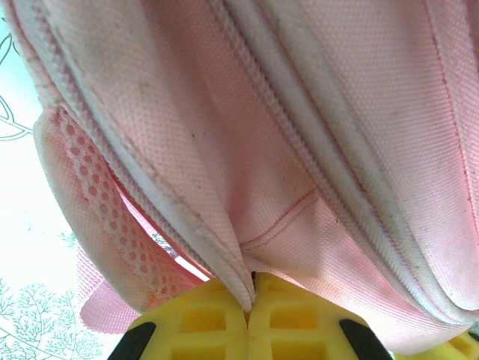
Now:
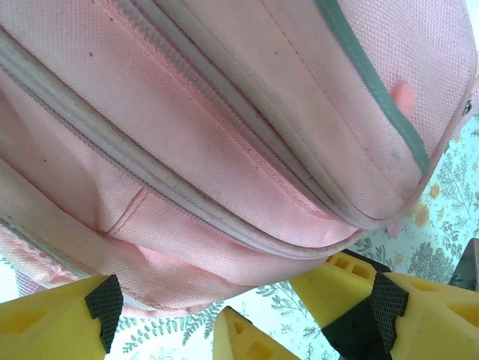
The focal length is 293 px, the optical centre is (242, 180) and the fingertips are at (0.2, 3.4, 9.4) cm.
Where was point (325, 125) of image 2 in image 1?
out of view
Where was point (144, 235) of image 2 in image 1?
[287, 260]
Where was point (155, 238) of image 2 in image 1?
[299, 267]
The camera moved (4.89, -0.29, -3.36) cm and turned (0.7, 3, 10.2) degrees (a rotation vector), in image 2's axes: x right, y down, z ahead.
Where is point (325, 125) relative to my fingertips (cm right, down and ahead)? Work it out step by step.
Match in image 1: out of view, so can't triangulate
Depth by eye ≈ 9.4 cm
Right of the camera = (x - centre x) · depth / focal length = (325 - 242) · 9.4 / 293 = 2.7 cm
Down from the camera = (y - centre y) · depth / focal length = (125 - 180) · 9.4 / 293 = -1.8 cm
Offset = (right, down, depth) - fingertips = (2.7, -1.8, 9.4) - (0.2, 3.4, 9.4) = (2.5, -5.2, 0.0) cm
Is that point where the fingertips would close? no
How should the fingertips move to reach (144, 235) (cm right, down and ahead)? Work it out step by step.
Match in image 1: (287, 260)
Lens distortion: small
With the camera's turn undone = (287, 260) rotated by (-0.7, -3, -10.2) degrees = (285, 255)
Shift in x = 285 - 144 = 141 px
Pixels from centre = 285 - 242 = 43 px
Depth = (focal length · move right - pixels from centre · move ahead) / shift = (293 · 4.89 - 43 · (-3.36)) / 141 = (1432.77 - (-144.48)) / 141 = 1577.25 / 141 = 11.2 cm
Right of the camera = (x - centre x) · depth / focal length = (144 - 242) · 11.2 / 293 = -3.7 cm
Down from the camera = (y - centre y) · depth / focal length = (235 - 180) · 11.2 / 293 = 2.1 cm
Offset = (right, down, depth) - fingertips = (-3.7, 2.1, 11.2) - (0.2, 3.4, 9.4) = (-3.9, -1.3, 1.8) cm
Is that point where the fingertips would close? no
